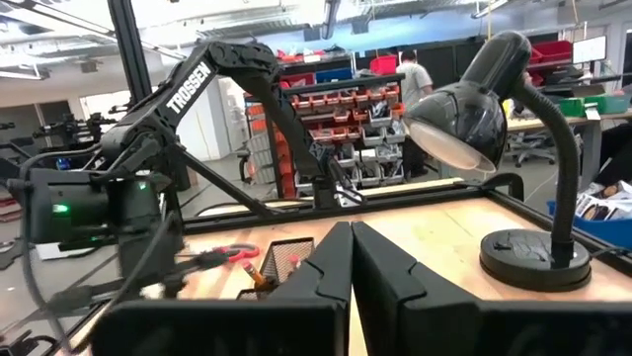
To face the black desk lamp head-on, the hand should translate 27 centimeters to the right and 19 centimeters down.
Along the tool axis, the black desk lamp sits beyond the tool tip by 25 centimeters.
